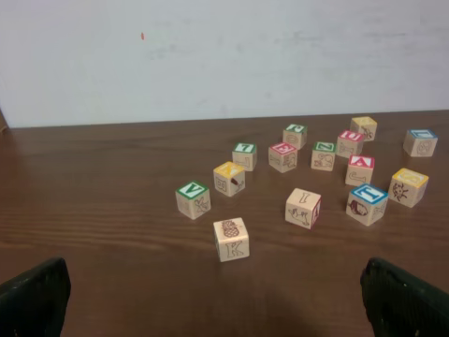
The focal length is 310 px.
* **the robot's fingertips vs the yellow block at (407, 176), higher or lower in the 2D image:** Lower.
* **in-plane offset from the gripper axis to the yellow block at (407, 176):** 22.7 centimeters to the right / 9.1 centimeters down.
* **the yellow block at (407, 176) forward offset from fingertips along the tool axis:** 24.2 centimeters.
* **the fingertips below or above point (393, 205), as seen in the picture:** Below.
